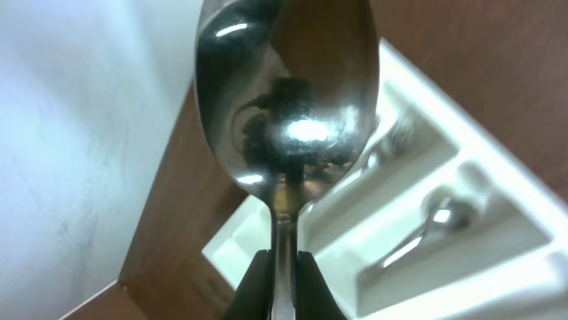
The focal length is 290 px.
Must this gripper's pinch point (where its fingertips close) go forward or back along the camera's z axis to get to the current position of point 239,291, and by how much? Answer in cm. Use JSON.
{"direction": "back", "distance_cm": 2.9}

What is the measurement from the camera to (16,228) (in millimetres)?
409

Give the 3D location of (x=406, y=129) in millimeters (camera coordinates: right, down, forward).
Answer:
(134, -31, 306)

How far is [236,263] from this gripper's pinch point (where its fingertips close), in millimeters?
420

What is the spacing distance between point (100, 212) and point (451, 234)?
0.577 metres

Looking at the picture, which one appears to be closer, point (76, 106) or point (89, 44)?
point (89, 44)

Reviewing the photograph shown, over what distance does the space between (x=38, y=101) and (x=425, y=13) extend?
39.1 centimetres

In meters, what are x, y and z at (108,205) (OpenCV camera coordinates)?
(-0.330, 0.089, 0.546)

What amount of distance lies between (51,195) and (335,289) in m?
0.424

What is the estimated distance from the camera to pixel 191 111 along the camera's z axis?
1.548ft

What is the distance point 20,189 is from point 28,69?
185 millimetres

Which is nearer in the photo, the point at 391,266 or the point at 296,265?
the point at 296,265

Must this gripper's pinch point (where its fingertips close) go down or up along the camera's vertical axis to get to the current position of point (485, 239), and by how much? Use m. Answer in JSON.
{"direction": "down", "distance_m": 0.048}

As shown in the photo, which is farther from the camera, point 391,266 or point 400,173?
point 391,266

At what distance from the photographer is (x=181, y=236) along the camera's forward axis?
0.622 m

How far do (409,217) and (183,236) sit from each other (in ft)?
1.529

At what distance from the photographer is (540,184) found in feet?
0.869

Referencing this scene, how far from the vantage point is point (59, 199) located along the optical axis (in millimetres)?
428

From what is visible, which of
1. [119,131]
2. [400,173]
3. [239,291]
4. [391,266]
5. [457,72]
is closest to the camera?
[239,291]

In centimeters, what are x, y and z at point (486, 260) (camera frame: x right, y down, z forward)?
(20.0, 9.8, 27.8)

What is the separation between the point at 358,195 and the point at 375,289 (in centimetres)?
13.1

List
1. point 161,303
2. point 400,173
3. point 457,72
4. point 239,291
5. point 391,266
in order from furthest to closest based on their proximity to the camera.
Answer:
point 161,303
point 391,266
point 400,173
point 457,72
point 239,291

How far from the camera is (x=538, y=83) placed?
0.793 ft

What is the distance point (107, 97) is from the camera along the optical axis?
0.352m

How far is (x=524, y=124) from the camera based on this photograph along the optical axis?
10.07 inches

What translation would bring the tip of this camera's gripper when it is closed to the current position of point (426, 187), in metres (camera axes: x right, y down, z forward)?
(0.152, -0.005, 0.205)

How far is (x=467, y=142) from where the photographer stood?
0.791 ft
